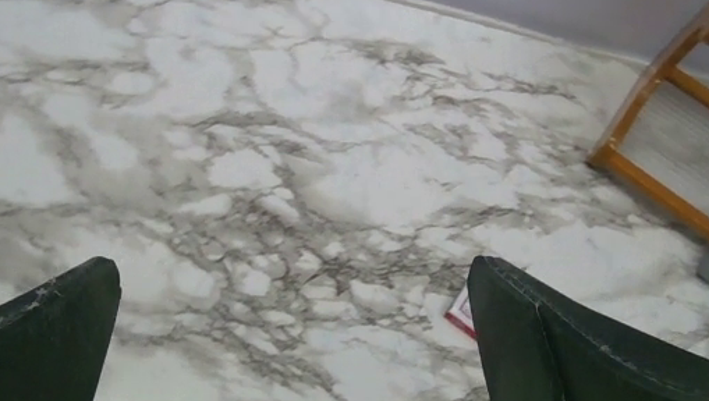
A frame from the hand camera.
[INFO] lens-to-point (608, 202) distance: 22.4 inches
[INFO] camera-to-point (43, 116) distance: 18.4 inches
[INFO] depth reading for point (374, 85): 22.5 inches
